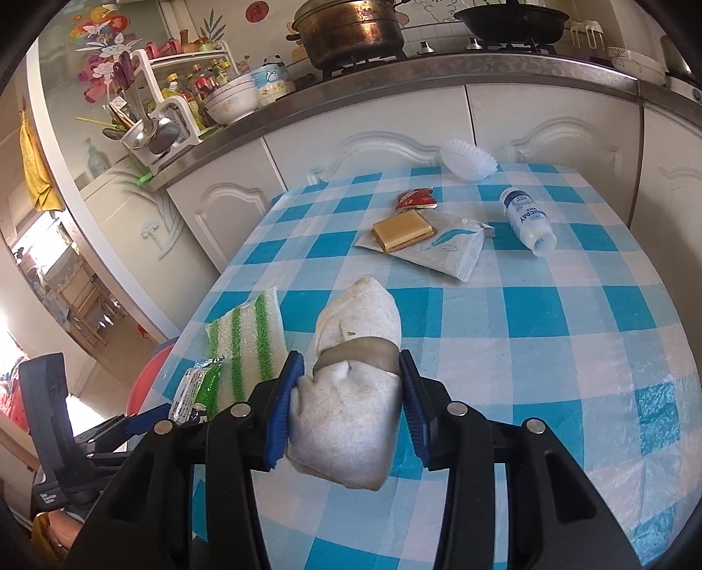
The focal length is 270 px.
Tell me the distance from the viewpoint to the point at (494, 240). Roughly 26.9 cm
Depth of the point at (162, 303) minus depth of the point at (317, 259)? Roughly 37.9 cm
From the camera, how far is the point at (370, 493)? Roughly 13.7 cm
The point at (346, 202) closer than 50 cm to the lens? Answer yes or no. Yes
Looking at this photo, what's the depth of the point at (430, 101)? Roughly 37.3 cm
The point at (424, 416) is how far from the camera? Roughly 7.5 cm
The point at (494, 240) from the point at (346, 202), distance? Roughly 25.0 cm
